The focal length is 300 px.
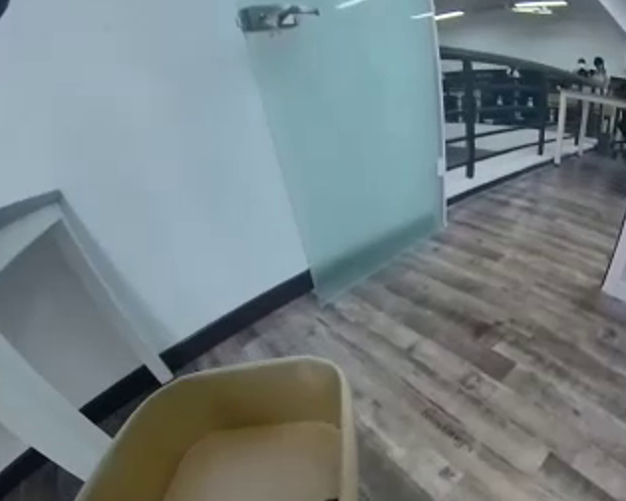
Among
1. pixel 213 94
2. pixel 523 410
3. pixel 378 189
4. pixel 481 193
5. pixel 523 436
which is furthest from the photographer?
pixel 481 193

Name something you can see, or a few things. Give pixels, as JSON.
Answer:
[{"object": "container", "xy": [223, 476]}]

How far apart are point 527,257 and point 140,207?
1723 mm

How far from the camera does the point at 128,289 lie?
102.4cm

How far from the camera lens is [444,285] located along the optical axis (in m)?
1.29

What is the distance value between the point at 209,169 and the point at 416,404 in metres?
1.06

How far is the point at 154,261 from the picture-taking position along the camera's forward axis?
1.07 m

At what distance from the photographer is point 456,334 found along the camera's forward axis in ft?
3.27

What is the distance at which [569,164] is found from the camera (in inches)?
123.33

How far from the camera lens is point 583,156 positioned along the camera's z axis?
3.55 metres

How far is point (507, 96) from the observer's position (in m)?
2.82

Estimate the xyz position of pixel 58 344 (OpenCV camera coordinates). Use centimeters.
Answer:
(-92.3, 26.5, 89.1)

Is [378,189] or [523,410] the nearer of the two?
[523,410]

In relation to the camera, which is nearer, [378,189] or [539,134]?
[378,189]

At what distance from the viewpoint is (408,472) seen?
0.59 metres

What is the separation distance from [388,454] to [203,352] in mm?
916

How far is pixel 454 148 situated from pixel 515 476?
8.319 feet

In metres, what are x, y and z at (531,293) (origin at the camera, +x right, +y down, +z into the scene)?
(0.937, 0.128, 1.119)
